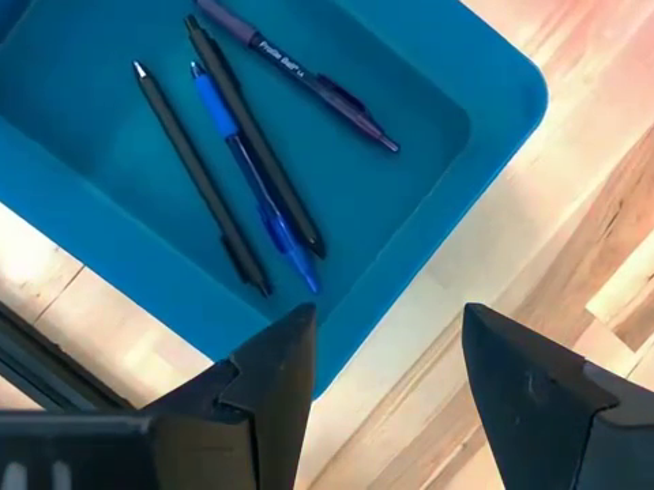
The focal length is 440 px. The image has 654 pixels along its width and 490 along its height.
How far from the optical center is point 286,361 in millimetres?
75

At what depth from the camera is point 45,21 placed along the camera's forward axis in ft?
0.820

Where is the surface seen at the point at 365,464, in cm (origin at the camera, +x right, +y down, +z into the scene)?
(2.4, 13.4, 26.4)

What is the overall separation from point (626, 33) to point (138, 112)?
283mm

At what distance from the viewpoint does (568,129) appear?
248 millimetres

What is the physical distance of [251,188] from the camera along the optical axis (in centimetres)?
25.2

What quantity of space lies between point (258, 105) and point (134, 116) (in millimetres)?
69

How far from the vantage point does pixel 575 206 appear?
250 millimetres

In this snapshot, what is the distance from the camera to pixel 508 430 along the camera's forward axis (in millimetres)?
80

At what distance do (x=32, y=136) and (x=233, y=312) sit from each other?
149 millimetres

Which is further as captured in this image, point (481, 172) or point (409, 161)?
point (409, 161)

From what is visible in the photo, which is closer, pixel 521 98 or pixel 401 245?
pixel 521 98

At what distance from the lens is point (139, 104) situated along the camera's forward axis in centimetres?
25.3

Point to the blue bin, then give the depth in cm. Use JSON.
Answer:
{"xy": [497, 102], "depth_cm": 22.3}

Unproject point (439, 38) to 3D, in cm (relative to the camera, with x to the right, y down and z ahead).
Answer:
(5.5, -10.1, 21.3)

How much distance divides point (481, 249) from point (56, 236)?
214 millimetres

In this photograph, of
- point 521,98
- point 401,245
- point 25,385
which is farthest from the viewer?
point 25,385

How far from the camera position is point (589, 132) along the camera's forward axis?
0.812 feet
